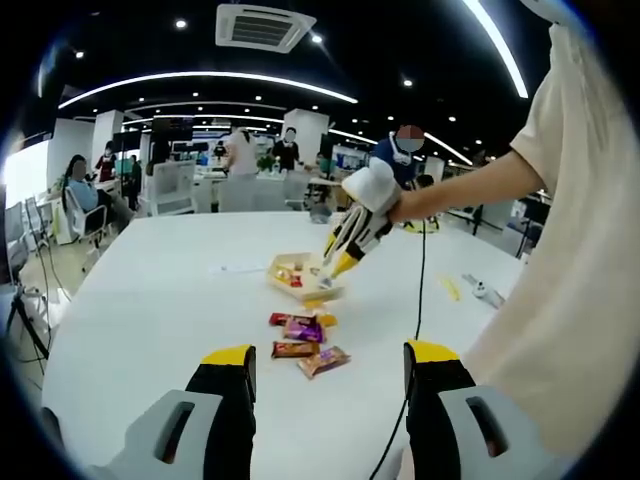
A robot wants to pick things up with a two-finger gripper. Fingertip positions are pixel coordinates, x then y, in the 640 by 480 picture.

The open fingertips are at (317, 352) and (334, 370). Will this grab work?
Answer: Yes

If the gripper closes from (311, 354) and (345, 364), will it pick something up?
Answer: No

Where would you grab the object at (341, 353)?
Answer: [[318, 348], [337, 373]]

